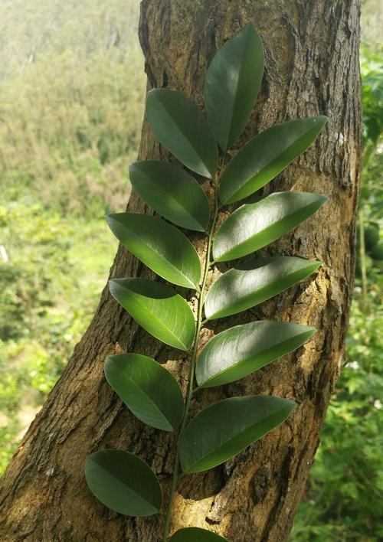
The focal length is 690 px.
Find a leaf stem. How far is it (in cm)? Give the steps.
Location: (193, 355)
Edge pixels: (165, 539), (224, 156)
Size in the image = √((224 − 165)² + (539 − 156)²) = 388 px
Actual size ≈ 24.0 cm
Depth = focal length × actual size ÷ size in the image = 690 × 24.0 ÷ 388 = 42.7 cm
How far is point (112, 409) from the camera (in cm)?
41.7
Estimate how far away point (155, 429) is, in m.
0.409
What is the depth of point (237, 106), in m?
0.453
